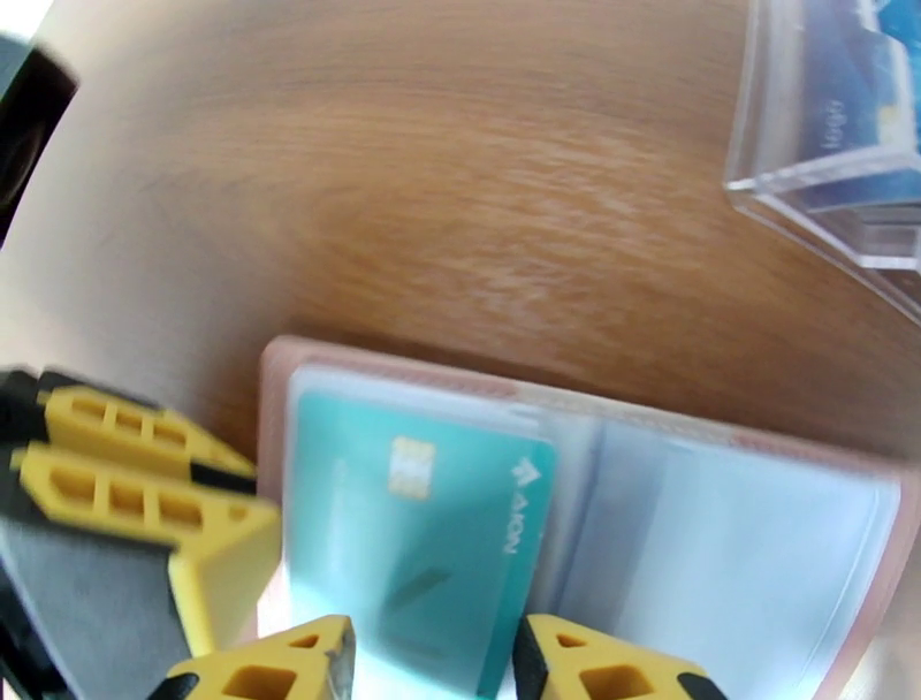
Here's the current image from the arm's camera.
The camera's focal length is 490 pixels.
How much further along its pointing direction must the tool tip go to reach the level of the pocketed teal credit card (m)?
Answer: Approximately 0.013m.
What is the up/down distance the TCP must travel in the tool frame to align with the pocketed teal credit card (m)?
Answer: Up: 0.019m.
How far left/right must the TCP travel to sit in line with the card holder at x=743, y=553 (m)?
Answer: Right: 0.056m.
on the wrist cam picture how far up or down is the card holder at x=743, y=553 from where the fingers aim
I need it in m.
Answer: Up: 0.018m.
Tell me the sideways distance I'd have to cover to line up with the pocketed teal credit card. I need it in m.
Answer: Left: 0.009m.
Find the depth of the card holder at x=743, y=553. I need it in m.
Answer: Approximately 0.079m.
